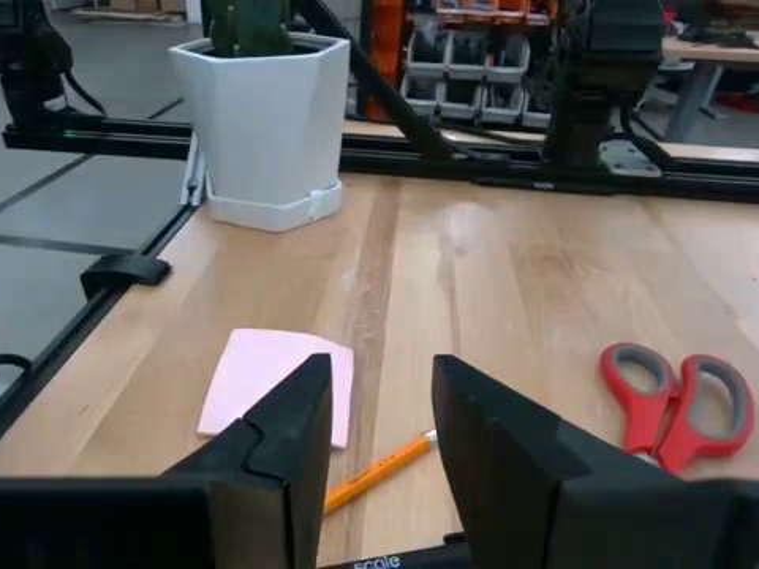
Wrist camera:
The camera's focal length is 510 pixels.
Q1. How far are you from the scissors @ (685, 443)? Measure from the fingertips. In inches, please. Round it. Just the number.
A1. 9

Q2. How far are you from the orange pencil @ (415, 449)? Measure from the fingertips. In inches, please. Round it. Just the number.
A2. 6

Q3. How far are you from the red handle @ (642, 405)? Measure from the fingertips. In inches, please. Round it. Just the number.
A3. 9

